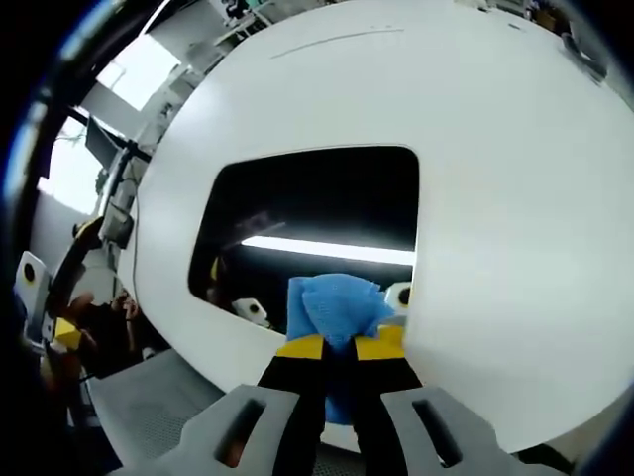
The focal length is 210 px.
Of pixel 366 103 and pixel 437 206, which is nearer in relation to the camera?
pixel 437 206

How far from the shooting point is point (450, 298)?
115mm

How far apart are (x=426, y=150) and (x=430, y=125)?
0.104ft

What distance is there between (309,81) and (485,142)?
0.237 meters

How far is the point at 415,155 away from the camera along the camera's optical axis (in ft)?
0.468

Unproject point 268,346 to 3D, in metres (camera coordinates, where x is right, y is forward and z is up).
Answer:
(-0.049, 0.149, -0.085)

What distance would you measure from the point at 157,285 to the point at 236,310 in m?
0.206

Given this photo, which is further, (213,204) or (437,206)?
(213,204)

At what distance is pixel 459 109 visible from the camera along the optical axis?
143 millimetres

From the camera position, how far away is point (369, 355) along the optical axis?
8.2 cm

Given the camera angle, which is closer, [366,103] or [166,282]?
[366,103]

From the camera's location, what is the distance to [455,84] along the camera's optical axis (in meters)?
0.151

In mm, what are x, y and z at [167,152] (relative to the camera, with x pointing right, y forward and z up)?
(-419, 385, 233)

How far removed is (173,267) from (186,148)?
25.7 cm

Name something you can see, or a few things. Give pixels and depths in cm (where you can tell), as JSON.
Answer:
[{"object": "mirror", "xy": [317, 198]}, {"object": "bunched blue cleaning cloth", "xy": [335, 305], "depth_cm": 10.3}, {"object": "bench", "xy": [515, 198]}]

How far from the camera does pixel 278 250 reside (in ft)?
0.537

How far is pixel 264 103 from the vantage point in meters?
0.251

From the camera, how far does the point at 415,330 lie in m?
0.117
